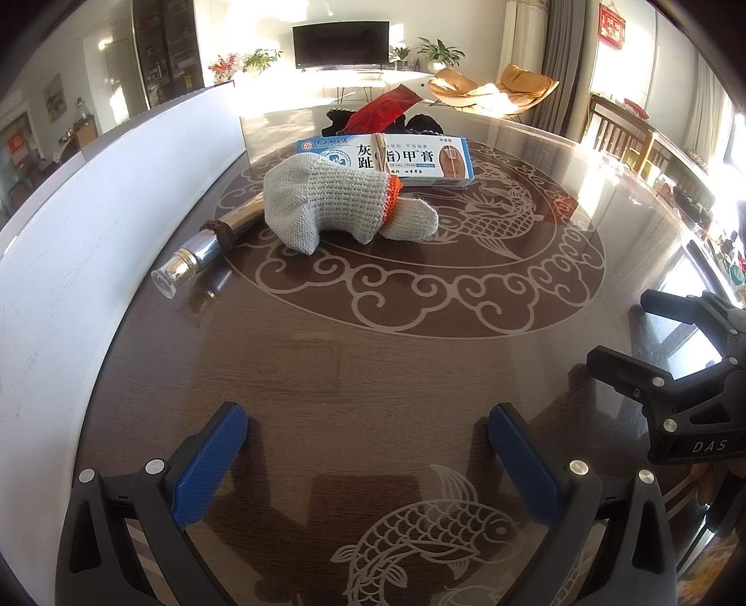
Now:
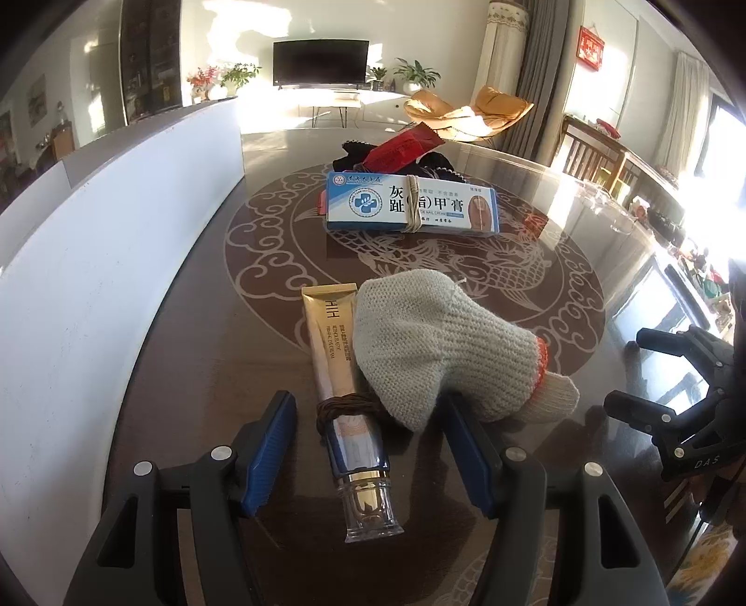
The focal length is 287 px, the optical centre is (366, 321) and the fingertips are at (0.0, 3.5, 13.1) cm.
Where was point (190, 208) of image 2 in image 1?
[185, 179]
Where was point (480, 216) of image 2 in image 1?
[452, 164]
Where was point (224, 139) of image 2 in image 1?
[219, 118]
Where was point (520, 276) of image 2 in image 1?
[501, 226]
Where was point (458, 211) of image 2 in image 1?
[428, 161]
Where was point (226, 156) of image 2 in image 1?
[222, 134]
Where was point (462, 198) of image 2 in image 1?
[431, 149]
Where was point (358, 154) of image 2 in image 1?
[340, 121]
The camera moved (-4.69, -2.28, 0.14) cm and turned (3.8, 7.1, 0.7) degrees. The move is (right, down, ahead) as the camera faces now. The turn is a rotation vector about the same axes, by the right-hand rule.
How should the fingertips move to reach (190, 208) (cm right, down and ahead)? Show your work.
In image 1: (185, 179)
Lens distortion: too large to triangulate
Depth ≈ 17.6 cm
Right of the camera ≈ -13.3 cm
Down from the camera ≈ -8.6 cm
Offset = (right, down, depth) - fingertips = (-13.3, -8.6, 17.6) - (0.0, 3.5, 13.1) = (-13.3, -12.1, 4.5) cm
Between the fingers? no
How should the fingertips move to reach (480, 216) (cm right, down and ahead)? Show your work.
In image 1: (452, 164)
Lens distortion: large, but it has little effect on this depth
With the camera's turn undone = (452, 164) rotated by (-3.8, -7.1, -0.7) degrees = (411, 191)
Disparity in x = 411 - 480 = -69 px
Pixels from centre = 411 - 366 = 45 px
Depth = (focal length * move right - pixels from centre * move ahead) / disparity = (287 * (-4.69) - 45 * 0.14) / (-69) = (-1346.03 - 6.3) / (-69) = -1352.33 / (-69) = 19.6 cm
Right of the camera ≈ 8.8 cm
Down from the camera ≈ -8.1 cm
Offset = (right, down, depth) - fingertips = (8.8, -8.1, 19.6) - (0.0, 3.5, 13.1) = (8.8, -11.6, 6.5) cm
Between the fingers? no
